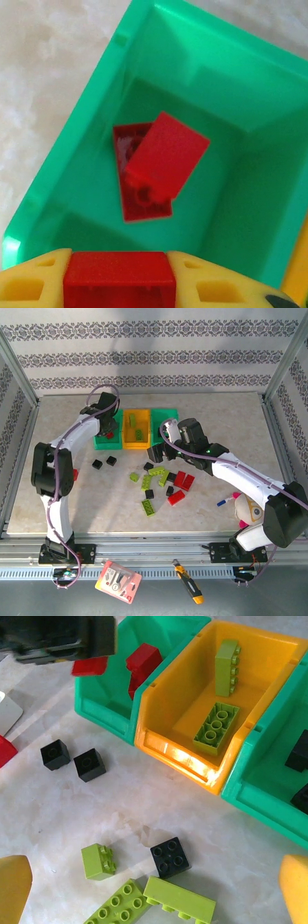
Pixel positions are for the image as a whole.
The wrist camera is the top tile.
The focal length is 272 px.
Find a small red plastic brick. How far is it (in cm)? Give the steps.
Position in the image: (120, 278)
Edges: (63, 290), (175, 290)
Apparent span = 175 - 63 = 112 px
Physical span ≈ 2.8 cm
Distance = focal length · physical span / apparent span = 272 · 2.8 / 112 = 6.8 cm
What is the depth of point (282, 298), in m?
0.062
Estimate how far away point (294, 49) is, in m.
0.223
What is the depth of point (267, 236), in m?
0.128
